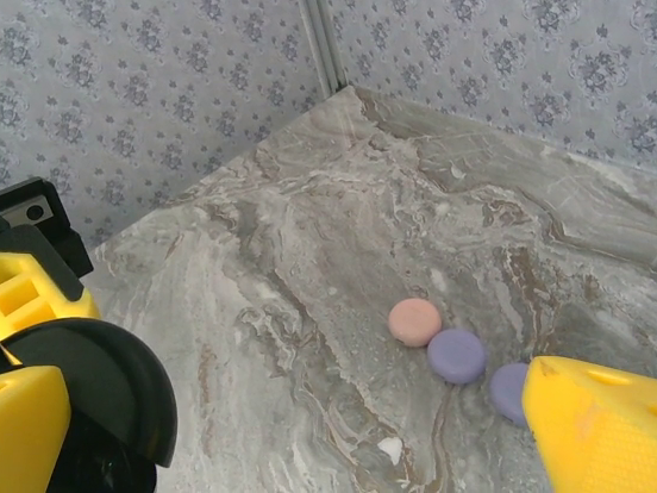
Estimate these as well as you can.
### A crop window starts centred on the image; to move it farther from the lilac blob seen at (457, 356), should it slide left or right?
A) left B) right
A

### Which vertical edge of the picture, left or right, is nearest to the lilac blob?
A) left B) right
B

